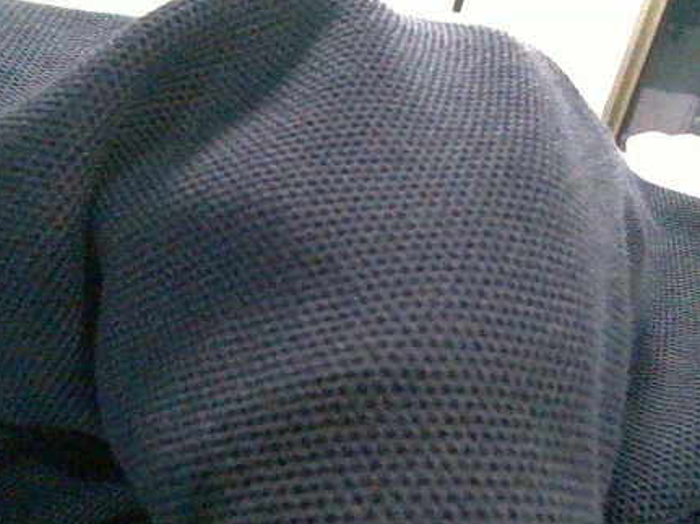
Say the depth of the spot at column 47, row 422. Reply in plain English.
The spot at column 47, row 422 sits 6.8 cm from the camera.
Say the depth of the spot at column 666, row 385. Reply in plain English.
The spot at column 666, row 385 sits 7.7 cm from the camera.
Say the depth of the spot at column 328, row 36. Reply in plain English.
The spot at column 328, row 36 sits 6.6 cm from the camera.
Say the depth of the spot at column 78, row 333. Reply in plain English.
The spot at column 78, row 333 sits 6.5 cm from the camera.
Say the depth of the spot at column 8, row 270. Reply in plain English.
The spot at column 8, row 270 sits 6.1 cm from the camera.
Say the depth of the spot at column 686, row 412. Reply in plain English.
The spot at column 686, row 412 sits 7.4 cm from the camera.
